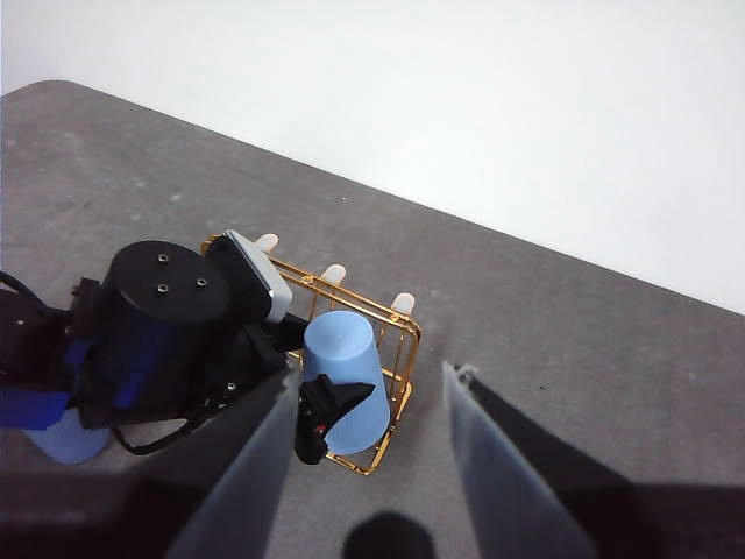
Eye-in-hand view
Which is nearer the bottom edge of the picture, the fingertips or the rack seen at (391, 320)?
the fingertips
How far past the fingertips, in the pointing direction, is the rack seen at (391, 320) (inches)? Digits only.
13.1
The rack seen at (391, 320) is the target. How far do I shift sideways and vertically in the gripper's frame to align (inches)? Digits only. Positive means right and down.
[0.4, 5.5]
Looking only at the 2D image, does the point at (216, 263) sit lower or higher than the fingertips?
higher
